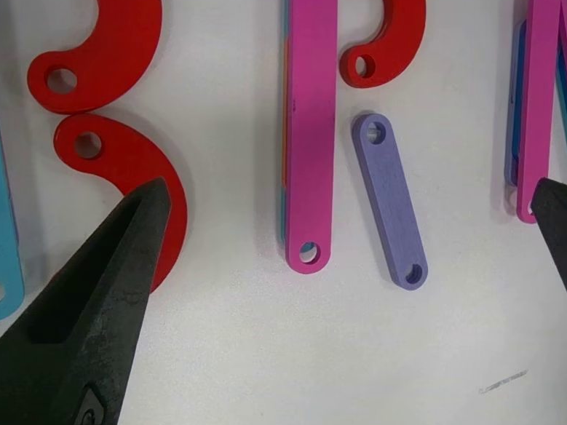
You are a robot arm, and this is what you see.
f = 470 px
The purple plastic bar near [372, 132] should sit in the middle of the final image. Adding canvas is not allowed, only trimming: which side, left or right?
left
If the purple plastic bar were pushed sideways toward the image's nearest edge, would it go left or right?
right
